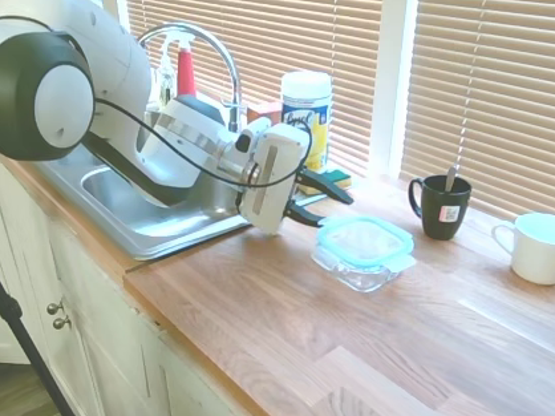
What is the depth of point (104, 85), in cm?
59.2
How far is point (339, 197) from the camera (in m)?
0.833
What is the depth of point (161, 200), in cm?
79.7
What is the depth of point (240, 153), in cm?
84.7
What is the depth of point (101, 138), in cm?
65.0
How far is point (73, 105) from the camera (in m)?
0.602
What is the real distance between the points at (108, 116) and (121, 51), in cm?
7.8
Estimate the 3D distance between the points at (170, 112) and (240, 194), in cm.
20.3
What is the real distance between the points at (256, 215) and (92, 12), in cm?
42.9
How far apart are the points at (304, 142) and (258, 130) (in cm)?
7.7
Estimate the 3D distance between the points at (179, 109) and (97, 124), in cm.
17.7
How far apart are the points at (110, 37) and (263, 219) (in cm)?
41.6
